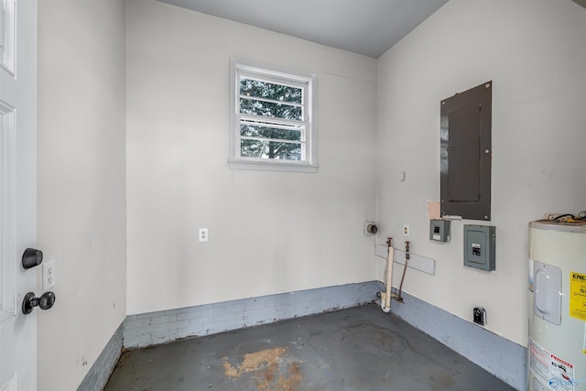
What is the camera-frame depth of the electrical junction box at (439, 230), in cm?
209.2
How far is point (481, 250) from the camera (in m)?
1.793
